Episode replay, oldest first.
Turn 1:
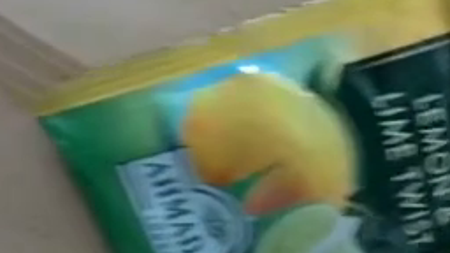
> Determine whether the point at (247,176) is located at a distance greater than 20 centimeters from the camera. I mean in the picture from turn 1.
nope
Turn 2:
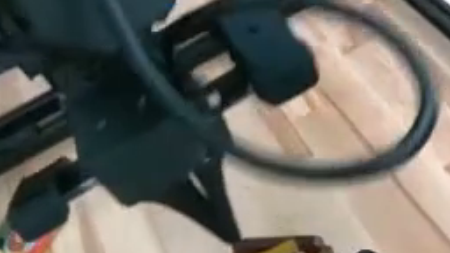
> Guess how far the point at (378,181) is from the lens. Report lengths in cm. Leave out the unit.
49.6
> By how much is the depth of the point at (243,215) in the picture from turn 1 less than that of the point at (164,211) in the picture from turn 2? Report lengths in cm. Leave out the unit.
46.7
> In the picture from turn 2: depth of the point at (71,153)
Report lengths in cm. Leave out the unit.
66.7
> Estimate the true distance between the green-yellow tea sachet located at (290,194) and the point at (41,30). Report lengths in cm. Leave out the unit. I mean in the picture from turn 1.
4.9
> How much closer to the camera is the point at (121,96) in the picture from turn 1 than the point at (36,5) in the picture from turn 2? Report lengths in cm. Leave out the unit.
12.0
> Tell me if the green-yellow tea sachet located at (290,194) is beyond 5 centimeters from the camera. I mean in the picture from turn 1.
yep
